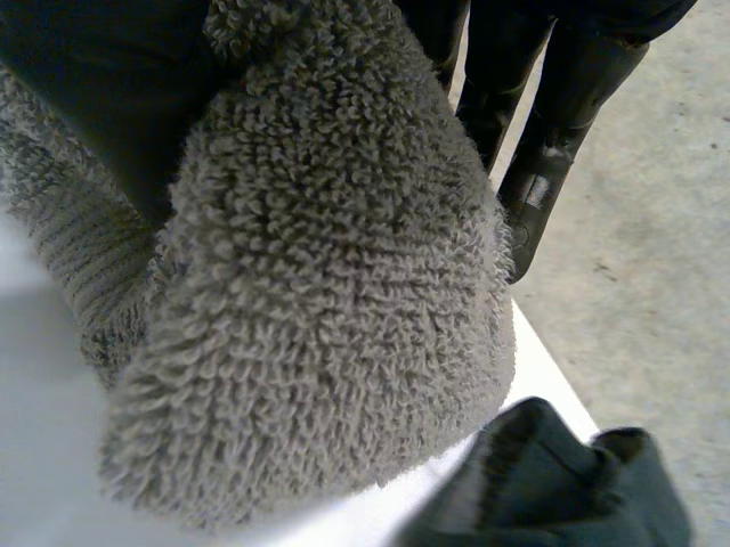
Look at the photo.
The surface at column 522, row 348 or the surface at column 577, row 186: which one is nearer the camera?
the surface at column 522, row 348
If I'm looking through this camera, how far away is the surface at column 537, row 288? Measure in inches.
22.2 inches
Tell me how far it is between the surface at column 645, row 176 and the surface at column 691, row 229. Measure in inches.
3.0 inches
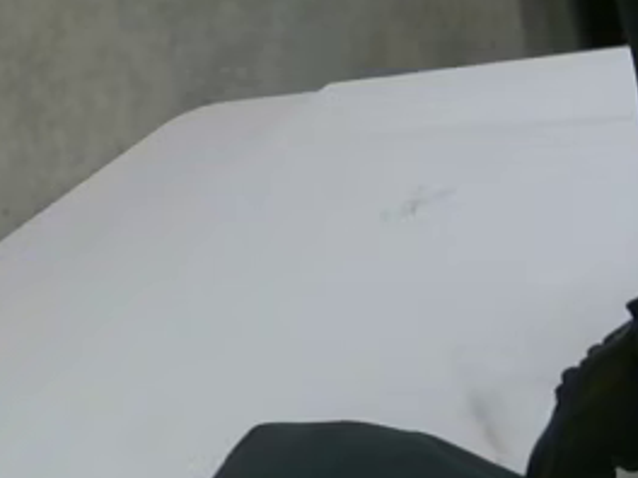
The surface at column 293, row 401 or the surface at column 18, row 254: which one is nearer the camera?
the surface at column 293, row 401
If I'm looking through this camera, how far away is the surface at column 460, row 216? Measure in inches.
22.0 inches
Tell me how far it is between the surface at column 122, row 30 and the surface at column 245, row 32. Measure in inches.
7.5 inches
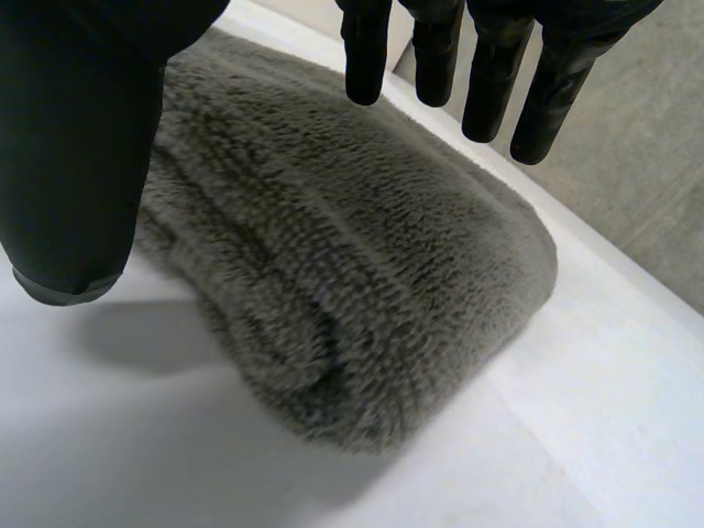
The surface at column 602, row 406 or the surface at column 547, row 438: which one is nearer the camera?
the surface at column 547, row 438
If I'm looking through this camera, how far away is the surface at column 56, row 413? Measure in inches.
3.9 inches
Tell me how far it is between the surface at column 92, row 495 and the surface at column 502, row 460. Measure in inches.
4.9 inches
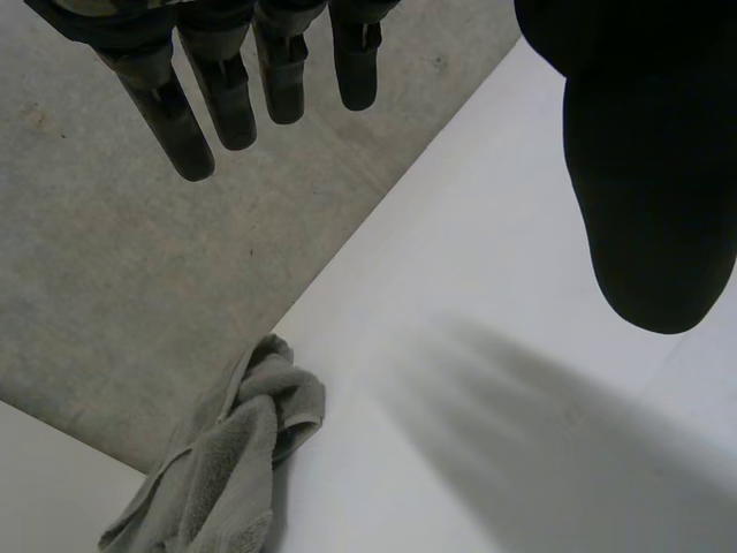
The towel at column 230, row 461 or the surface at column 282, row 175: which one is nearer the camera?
the towel at column 230, row 461
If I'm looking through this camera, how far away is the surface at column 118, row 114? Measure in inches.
22.9 inches
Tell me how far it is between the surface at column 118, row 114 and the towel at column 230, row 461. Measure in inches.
18.6 inches
